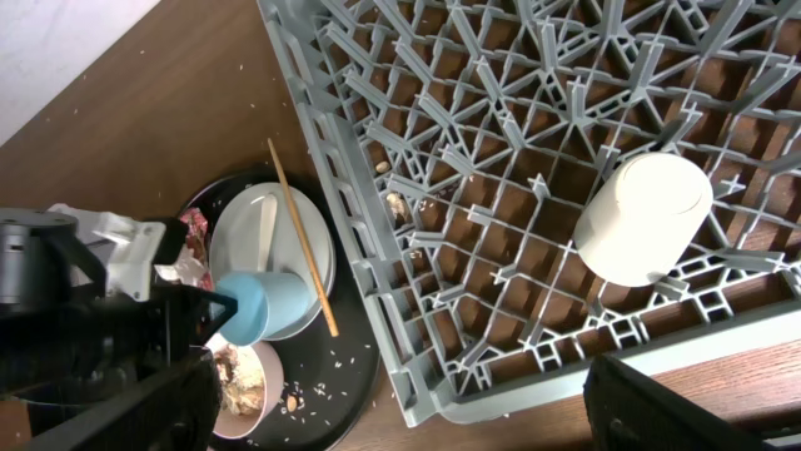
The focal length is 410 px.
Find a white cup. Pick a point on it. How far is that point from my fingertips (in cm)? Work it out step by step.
Where the fingertips would meet: pixel (395, 374), depth ≈ 9.5 cm
White cup: pixel (645, 216), depth ≈ 25.5 cm
Forward = object depth - fingertip depth = 25.5 - 9.5 = 16.0 cm
Right of the fingertips ≈ 15.7 cm
Down from the fingertips ≈ -4.0 cm
Straight-line distance = √(forward² + right² + down²) = √(16.0² + 15.7² + (-4.0)²) = 22.8 cm
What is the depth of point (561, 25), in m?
0.36
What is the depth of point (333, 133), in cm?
40.6
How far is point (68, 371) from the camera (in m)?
0.28
